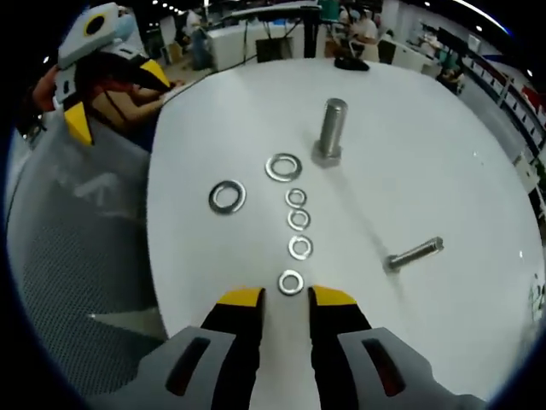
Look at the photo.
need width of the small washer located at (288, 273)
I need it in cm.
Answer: 1.8 cm.
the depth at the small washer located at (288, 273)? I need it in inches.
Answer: 5.1 in.
